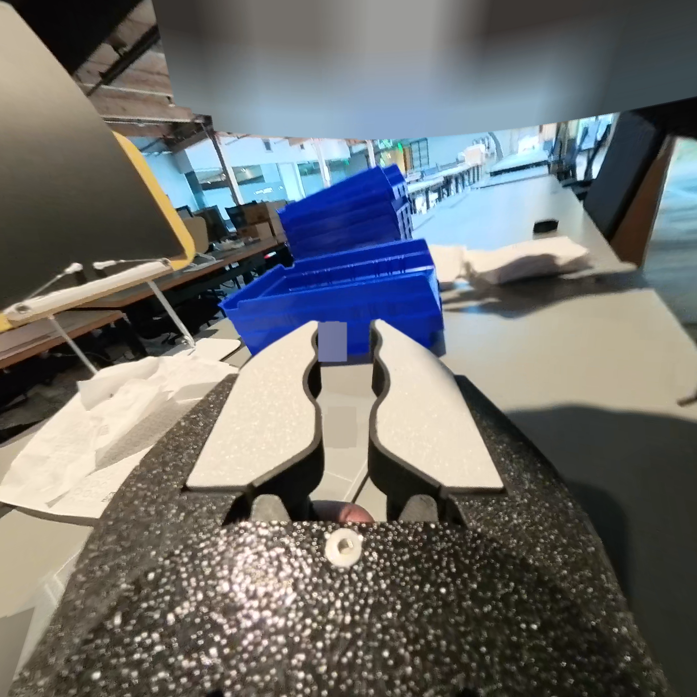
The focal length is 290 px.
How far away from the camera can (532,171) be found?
11.379 ft

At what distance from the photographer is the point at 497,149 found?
190.41 inches

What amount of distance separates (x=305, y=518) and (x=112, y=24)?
3690 millimetres

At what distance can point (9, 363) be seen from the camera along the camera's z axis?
114.5 cm

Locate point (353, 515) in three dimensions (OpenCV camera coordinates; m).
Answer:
(0.003, 0.092, 0.162)

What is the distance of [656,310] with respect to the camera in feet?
1.133

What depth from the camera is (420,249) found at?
1.655ft

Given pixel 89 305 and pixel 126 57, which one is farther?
pixel 126 57

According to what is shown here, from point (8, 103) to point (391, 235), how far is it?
0.635 m

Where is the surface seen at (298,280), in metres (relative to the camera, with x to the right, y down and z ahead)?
(-0.100, -0.134, 0.579)

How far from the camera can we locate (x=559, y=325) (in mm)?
363

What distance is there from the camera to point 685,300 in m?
1.636

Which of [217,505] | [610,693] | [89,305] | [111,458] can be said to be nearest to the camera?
[610,693]

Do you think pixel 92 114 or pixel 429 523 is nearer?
pixel 429 523

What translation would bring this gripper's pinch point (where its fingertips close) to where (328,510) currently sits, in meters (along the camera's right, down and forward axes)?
(-0.012, 0.114, 0.044)

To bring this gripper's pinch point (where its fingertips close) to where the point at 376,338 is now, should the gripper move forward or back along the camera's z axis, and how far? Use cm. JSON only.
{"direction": "back", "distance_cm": 2.8}

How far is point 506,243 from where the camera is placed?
2.541 ft

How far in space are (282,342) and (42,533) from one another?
327 millimetres

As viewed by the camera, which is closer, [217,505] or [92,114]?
[217,505]

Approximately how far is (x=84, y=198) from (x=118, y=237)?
6.4 centimetres

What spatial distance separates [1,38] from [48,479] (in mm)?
628

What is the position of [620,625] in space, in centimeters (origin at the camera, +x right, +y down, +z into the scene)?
(4.1, 4.2, 4.4)

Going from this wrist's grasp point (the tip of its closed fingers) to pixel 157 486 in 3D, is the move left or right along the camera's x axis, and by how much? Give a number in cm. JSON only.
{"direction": "left", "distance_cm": 3.9}

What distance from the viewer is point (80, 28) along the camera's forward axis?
2.307 metres

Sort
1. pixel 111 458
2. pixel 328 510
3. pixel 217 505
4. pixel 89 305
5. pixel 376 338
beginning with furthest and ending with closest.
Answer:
pixel 89 305 > pixel 111 458 > pixel 328 510 > pixel 376 338 > pixel 217 505

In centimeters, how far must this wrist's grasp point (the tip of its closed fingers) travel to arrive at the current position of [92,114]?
63.4

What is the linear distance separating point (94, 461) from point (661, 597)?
432 mm
